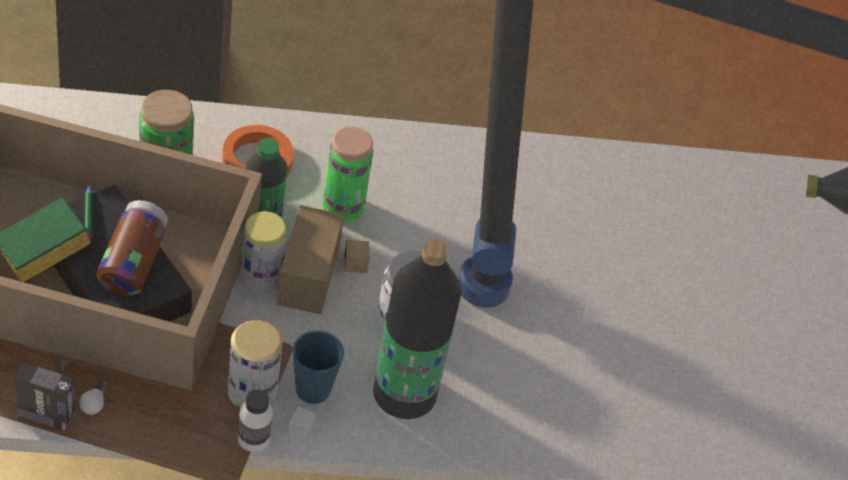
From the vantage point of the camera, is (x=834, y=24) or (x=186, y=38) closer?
(x=834, y=24)

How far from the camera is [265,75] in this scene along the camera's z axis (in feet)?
13.07

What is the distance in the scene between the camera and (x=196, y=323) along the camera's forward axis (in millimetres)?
2206

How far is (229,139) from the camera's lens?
2.55 m

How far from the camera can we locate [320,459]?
224.0 centimetres

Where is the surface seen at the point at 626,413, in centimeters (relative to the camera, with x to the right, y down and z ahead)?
(27.9, 23.9, 235.1)

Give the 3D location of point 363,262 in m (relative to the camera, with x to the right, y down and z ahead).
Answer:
(-0.086, 0.032, 2.430)

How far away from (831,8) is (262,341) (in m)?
2.64

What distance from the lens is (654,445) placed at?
2323 mm

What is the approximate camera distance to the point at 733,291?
2.52 metres

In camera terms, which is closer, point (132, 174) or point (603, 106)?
point (132, 174)

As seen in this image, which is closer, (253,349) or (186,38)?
(253,349)

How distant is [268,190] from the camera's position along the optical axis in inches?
95.36

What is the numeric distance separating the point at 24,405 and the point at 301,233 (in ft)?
1.47

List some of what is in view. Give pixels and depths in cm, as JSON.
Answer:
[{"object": "can", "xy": [254, 360], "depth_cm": 218.2}, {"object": "bulb", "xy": [93, 399], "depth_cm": 221.8}]

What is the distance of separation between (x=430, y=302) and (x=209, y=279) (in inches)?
12.78

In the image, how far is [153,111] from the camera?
7.971ft

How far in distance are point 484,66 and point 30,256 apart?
1987 millimetres
